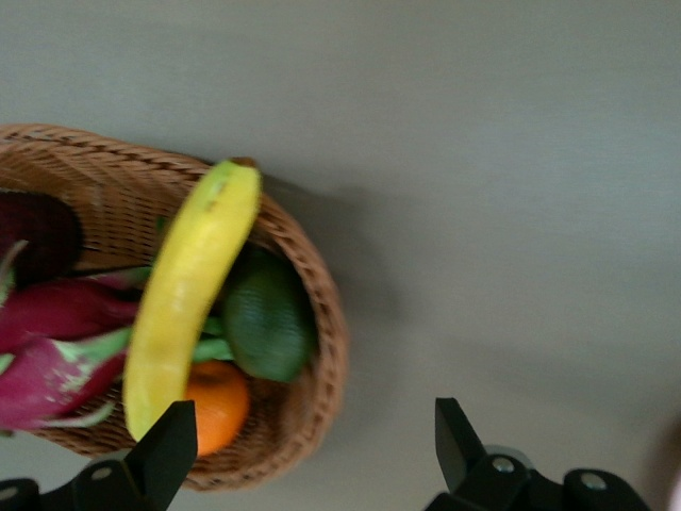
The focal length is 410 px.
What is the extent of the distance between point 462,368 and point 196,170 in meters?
0.24

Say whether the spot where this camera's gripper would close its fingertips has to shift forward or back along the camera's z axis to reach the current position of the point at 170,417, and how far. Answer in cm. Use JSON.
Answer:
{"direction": "back", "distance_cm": 3.1}

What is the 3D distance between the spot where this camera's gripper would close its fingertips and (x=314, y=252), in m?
0.11

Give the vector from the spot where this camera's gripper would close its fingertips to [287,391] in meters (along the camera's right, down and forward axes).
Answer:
(-0.032, 0.044, 0.155)

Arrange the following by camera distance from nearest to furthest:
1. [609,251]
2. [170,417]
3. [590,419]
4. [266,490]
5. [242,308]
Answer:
1. [170,417]
2. [242,308]
3. [609,251]
4. [590,419]
5. [266,490]

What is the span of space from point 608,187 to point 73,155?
0.37 m

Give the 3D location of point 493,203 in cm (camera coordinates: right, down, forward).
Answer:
(10.7, -3.8, 29.3)

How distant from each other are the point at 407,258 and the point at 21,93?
34.7cm

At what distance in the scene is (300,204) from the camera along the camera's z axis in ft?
1.04

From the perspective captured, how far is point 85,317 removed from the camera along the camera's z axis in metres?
0.28

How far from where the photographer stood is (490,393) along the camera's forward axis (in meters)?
0.32

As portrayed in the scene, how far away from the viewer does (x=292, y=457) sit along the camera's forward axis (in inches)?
11.19

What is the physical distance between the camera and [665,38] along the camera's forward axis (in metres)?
0.26

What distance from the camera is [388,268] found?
31.5cm

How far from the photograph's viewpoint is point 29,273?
0.29m

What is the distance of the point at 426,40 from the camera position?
0.919 feet

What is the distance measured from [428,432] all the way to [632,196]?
232 millimetres

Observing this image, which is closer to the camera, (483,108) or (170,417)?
(170,417)

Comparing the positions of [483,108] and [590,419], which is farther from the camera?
[590,419]

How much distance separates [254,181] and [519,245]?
0.19 metres

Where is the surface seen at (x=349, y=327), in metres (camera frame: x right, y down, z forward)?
(0.005, 0.056, 0.330)

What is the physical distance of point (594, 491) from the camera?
92 millimetres

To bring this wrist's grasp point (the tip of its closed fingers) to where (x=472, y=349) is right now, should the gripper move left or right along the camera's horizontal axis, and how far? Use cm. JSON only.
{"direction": "right", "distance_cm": 11.1}

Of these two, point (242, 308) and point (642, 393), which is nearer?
point (242, 308)

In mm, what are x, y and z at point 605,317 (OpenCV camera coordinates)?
(189, 44, 294)

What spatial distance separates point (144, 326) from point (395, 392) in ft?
0.64

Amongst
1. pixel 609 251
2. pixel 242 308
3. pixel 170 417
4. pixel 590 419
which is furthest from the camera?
pixel 590 419
